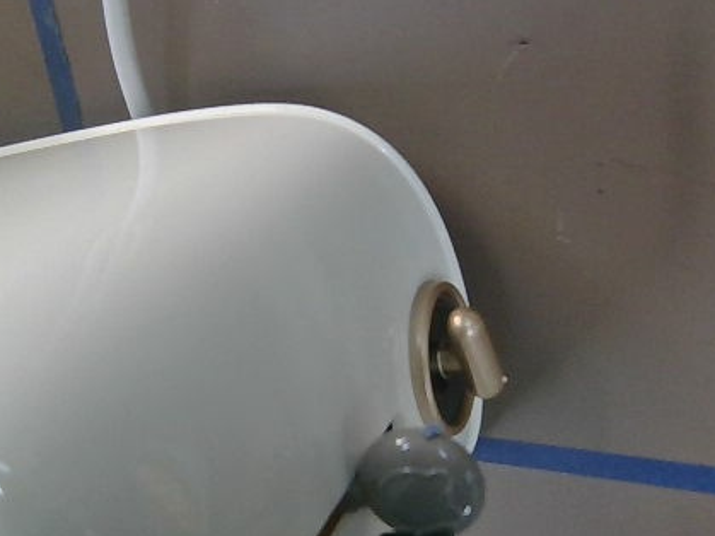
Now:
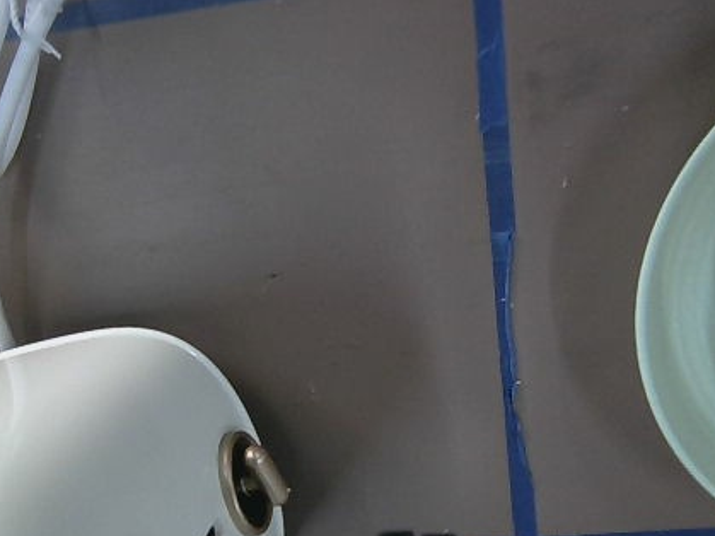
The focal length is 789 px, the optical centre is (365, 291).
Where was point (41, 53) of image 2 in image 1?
out of view
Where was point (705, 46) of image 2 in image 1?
out of view
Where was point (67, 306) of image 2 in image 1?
[221, 72]
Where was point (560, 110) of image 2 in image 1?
out of view
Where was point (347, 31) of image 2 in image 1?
out of view
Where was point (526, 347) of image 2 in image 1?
out of view
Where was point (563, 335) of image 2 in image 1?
out of view
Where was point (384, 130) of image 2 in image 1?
out of view
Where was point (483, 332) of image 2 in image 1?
out of view
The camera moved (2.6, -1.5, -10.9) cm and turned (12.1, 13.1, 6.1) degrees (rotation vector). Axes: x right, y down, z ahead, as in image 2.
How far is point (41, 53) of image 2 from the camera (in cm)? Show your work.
Match in image 1: out of view, so can't triangulate
Estimated depth ≈ 31.4 cm
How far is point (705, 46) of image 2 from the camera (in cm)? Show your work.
Match in image 1: out of view, so can't triangulate
Estimated depth ≈ 28.5 cm
